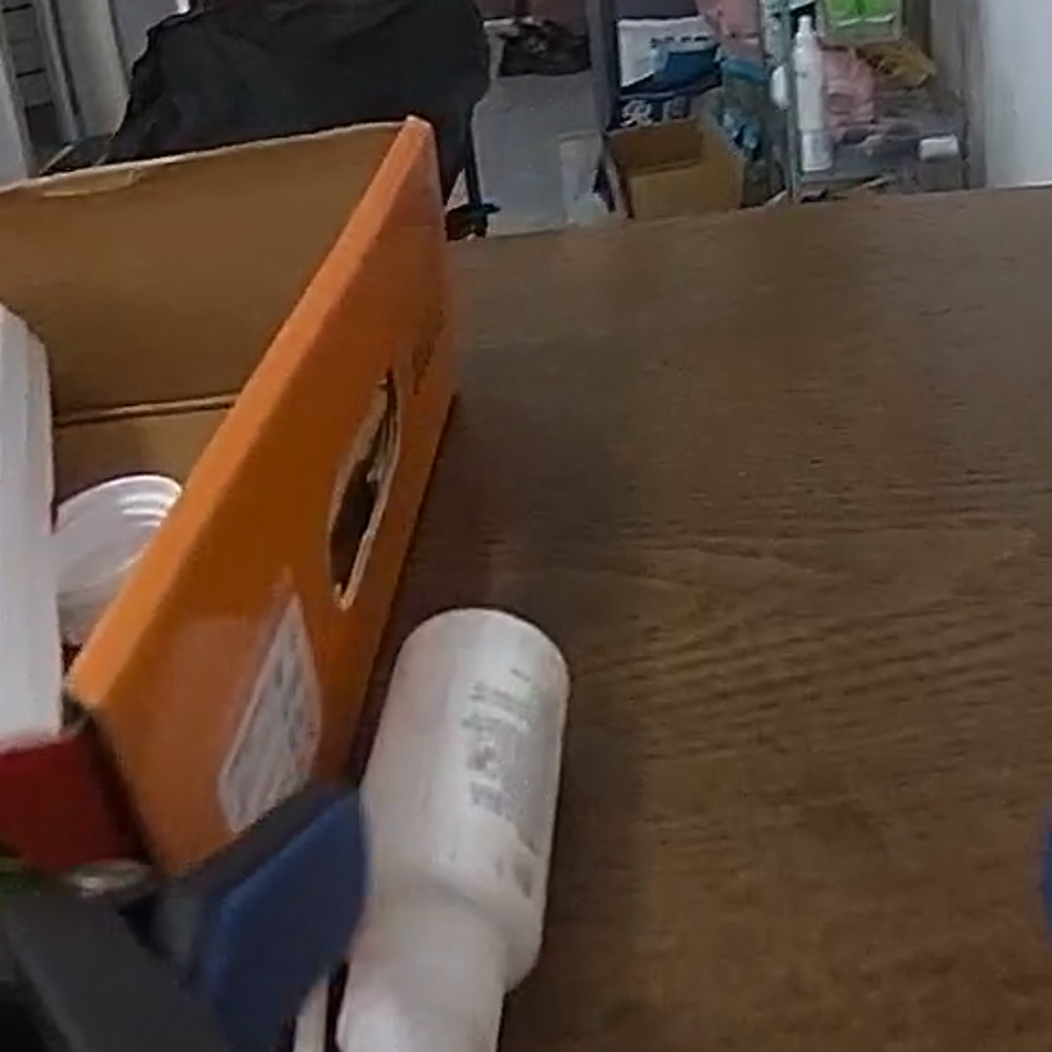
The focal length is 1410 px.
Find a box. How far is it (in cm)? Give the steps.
Pixel: (678, 172)
Opposite edges: (616, 177), (739, 160)
Apparent span = √((739 - 616)² + (177 - 160)²) = 124 px
Physical span ≈ 19.4 cm
Depth = focal length · physical span / apparent span = 1410 · 19.4 / 124 = 220.6 cm
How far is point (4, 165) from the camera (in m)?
2.974
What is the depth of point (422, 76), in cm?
146.6
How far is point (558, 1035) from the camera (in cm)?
17.8
